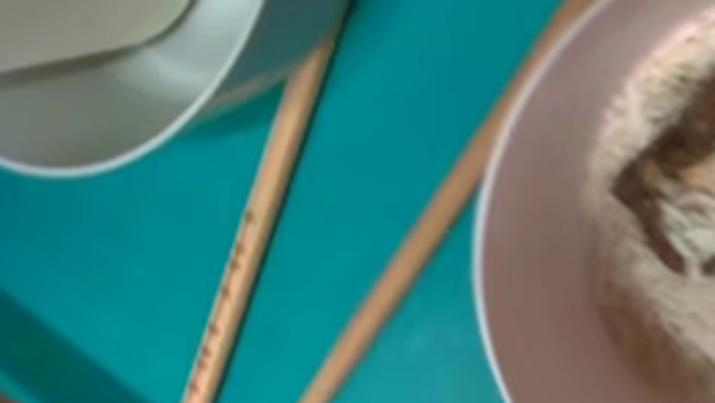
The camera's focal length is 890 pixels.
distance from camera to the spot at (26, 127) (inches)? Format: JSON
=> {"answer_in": 7.9}
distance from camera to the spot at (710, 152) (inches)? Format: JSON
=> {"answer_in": 6.0}
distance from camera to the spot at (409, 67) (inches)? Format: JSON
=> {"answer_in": 8.1}
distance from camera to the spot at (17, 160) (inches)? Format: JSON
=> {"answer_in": 7.5}
